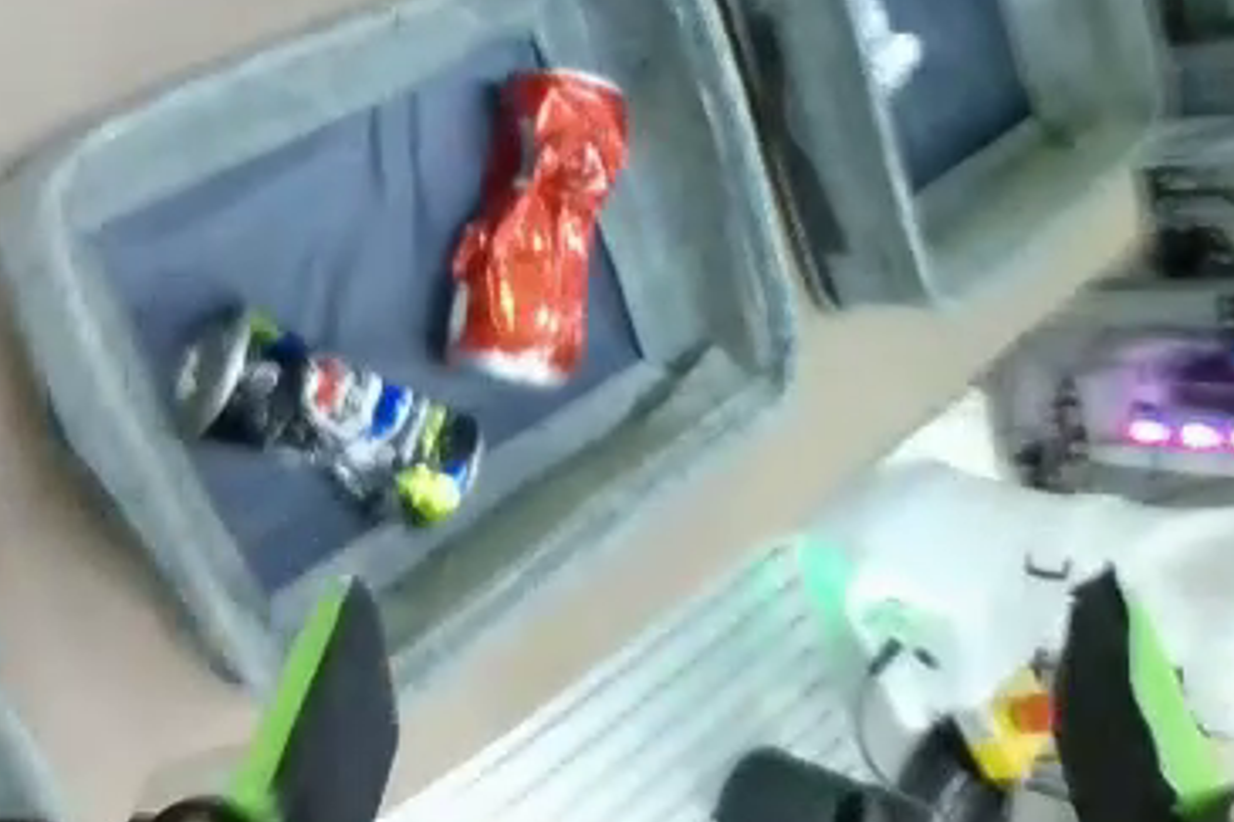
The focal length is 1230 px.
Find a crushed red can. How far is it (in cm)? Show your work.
Pixel: (518, 326)
Opposite edges: (503, 375), (569, 71)
Span in the image = √((569 − 503)² + (375 − 71)²) = 311 px
Physical span ≈ 12.3 cm
Depth = focal length × physical span / span in the image = 1230 × 12.3 / 311 = 48.6 cm
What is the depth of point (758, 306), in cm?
54.6
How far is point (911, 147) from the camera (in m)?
0.70
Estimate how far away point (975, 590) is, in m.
0.82
